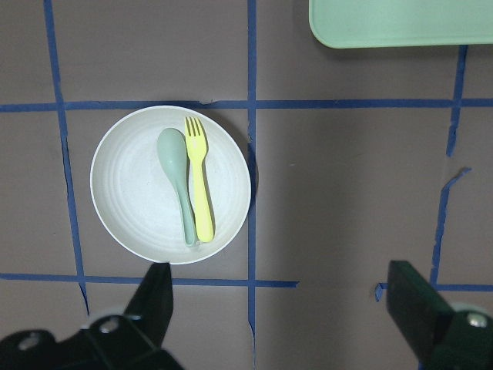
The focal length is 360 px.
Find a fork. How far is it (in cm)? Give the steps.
Position in the image: (196, 140)
Endpoints: (193, 117), (207, 241)
Size in the image = √((207 − 193)² + (241 − 117)²) = 125 px
Actual size ≈ 15.5 cm
Depth = focal length × actual size ÷ size in the image = 360 × 15.5 ÷ 125 = 44.6 cm
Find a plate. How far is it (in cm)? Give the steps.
Position in the image: (132, 193)
Endpoints: (112, 127), (228, 243)
Size in the image = √((228 − 112)² + (243 − 127)²) = 164 px
Actual size ≈ 19.6 cm
Depth = focal length × actual size ÷ size in the image = 360 × 19.6 ÷ 164 = 43.0 cm
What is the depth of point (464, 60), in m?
0.40
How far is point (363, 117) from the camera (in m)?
0.42
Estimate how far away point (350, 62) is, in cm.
41.1
